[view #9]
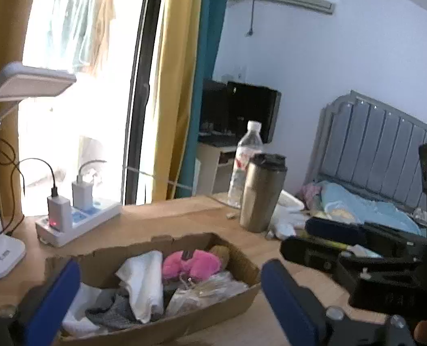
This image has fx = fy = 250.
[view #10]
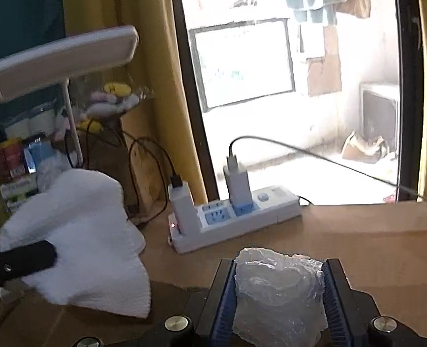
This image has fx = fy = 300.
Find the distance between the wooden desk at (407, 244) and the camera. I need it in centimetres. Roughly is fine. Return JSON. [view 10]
{"answer_cm": 30}

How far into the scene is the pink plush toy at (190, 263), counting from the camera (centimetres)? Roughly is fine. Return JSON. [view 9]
{"answer_cm": 29}

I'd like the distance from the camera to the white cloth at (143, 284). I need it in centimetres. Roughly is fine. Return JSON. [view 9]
{"answer_cm": 26}

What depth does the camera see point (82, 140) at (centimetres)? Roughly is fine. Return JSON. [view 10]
{"answer_cm": 46}

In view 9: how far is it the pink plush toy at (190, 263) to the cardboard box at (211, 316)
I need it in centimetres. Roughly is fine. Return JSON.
{"answer_cm": 7}

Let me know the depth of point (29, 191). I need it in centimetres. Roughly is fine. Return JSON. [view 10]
{"answer_cm": 42}

